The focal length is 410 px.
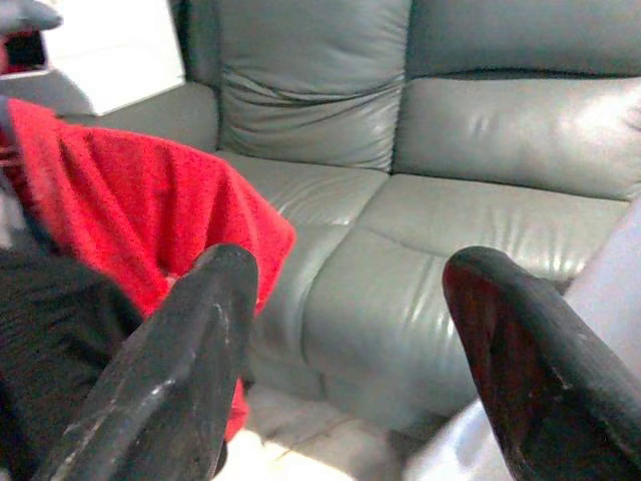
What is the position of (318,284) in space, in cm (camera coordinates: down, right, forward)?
(7.0, -0.9, 64.3)

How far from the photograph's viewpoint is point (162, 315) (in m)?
0.068

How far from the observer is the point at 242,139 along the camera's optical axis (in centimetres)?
109.5

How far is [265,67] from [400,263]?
0.642 metres

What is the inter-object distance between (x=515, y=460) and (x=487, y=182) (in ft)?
3.015

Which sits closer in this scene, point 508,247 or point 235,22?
point 508,247

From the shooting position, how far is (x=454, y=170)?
3.053 ft

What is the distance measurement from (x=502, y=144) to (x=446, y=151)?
0.385 ft

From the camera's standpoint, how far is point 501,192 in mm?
859

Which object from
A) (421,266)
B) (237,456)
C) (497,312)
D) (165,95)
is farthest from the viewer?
(165,95)

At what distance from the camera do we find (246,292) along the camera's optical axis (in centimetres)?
9.1

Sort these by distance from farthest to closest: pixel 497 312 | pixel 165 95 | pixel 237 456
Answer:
pixel 165 95 > pixel 237 456 > pixel 497 312

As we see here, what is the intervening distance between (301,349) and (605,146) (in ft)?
2.394

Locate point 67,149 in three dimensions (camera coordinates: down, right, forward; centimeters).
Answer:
(-7.8, -22.5, 35.7)

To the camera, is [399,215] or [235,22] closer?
[399,215]

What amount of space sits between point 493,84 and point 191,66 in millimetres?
821

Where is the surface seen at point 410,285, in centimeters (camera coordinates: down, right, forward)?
(6.9, 12.9, 61.9)

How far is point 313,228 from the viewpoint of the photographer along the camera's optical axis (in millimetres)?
778

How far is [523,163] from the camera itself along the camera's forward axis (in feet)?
2.857

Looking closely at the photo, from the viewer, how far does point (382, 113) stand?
3.251 ft

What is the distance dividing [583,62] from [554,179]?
0.808ft

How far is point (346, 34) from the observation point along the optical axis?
3.057ft

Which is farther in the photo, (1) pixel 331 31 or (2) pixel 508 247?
(1) pixel 331 31
